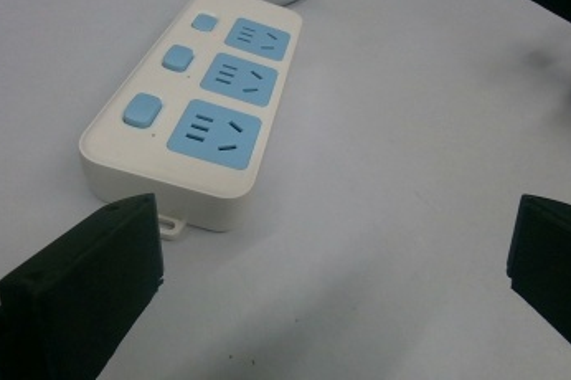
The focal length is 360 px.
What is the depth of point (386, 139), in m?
0.236
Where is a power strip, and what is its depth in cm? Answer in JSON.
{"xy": [174, 139], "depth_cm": 15.2}
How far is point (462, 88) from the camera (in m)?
0.304
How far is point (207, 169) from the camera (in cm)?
14.8
